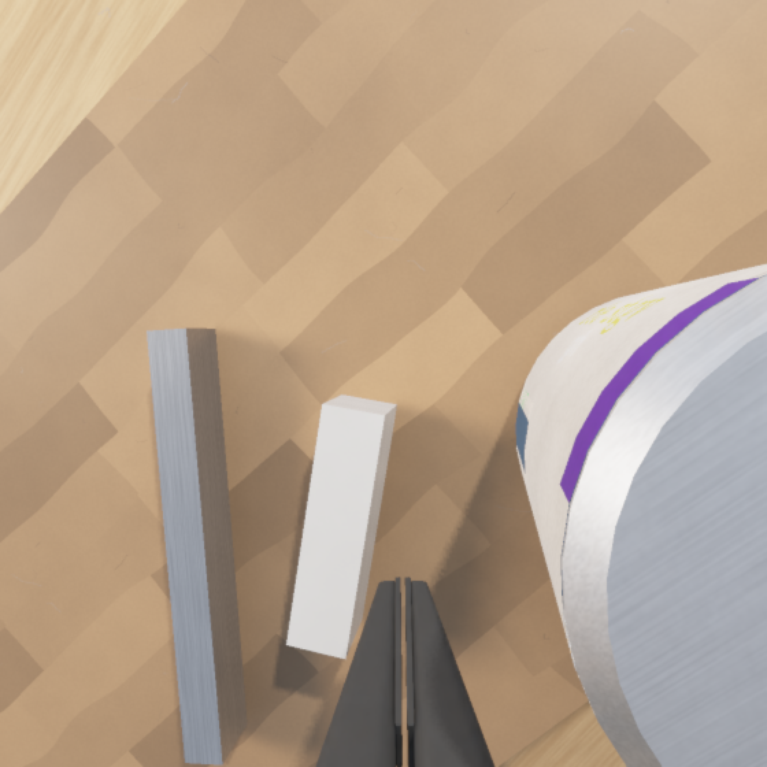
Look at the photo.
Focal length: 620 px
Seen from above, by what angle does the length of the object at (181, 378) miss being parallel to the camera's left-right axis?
87°
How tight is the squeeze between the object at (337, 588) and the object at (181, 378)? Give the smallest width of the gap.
0.02 m
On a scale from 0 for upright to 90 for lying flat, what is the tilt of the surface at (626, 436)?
45°
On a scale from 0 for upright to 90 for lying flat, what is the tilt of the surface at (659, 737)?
90°
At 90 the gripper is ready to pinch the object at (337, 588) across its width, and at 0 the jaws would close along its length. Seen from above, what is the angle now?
80°
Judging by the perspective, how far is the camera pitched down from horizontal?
80°
